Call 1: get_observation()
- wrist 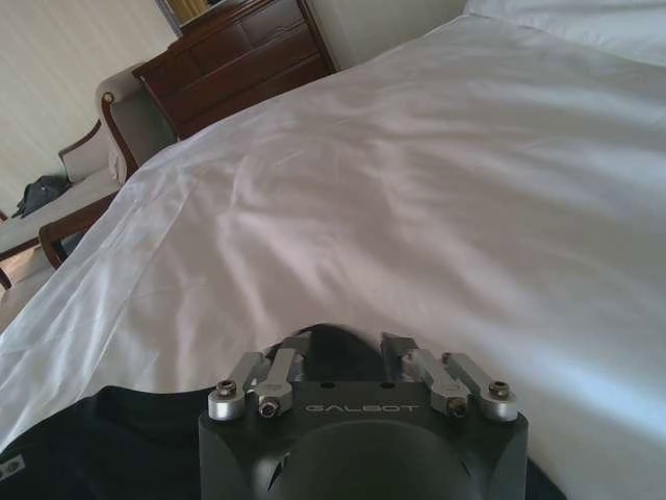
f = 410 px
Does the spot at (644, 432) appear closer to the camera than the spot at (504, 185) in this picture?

Yep

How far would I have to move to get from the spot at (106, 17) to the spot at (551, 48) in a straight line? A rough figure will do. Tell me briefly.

roughly 3063 millimeters

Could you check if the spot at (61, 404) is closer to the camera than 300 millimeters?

Nope

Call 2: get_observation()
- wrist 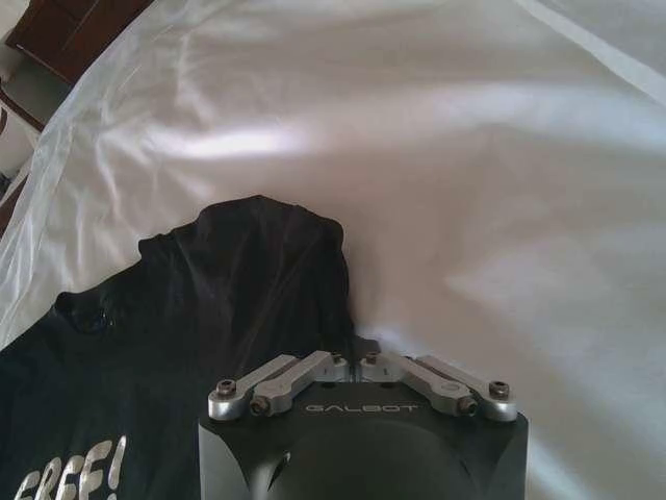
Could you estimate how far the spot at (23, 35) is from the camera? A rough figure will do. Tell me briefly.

Roughly 2360 millimeters.

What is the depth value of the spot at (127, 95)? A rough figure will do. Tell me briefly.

Looks like 751 millimeters.

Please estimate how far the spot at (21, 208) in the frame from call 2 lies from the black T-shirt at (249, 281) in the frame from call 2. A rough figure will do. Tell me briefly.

Somewhere around 1074 millimeters.

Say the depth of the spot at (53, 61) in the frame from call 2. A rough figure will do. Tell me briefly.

Around 2480 millimeters.

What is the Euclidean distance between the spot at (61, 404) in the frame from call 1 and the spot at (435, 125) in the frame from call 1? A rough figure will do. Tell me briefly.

~560 millimeters

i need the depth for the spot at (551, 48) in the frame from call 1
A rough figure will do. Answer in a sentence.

Its depth is about 610 millimeters.

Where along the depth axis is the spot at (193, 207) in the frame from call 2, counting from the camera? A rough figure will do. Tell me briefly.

410 millimeters, roughly.

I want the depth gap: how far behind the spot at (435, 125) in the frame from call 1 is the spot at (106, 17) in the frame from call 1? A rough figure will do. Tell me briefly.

Estimated 2162 millimeters.

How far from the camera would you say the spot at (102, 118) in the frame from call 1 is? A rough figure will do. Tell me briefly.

Looks like 2387 millimeters.

